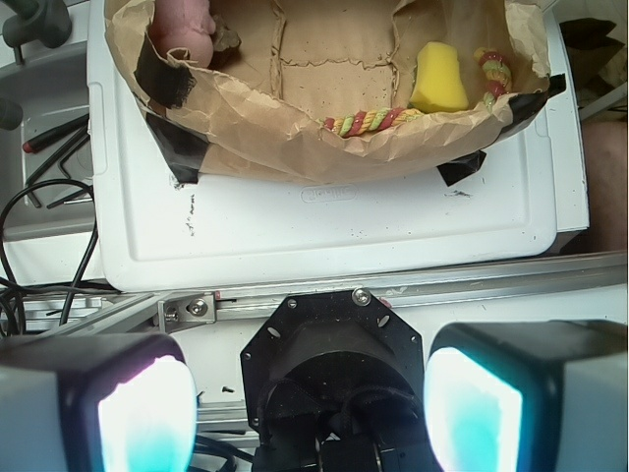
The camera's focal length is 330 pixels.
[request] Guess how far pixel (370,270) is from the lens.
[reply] The camera is separated from pixel (370,270) by 28.5 cm.
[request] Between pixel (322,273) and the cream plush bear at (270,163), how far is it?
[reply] I don't see the cream plush bear anywhere in the frame.
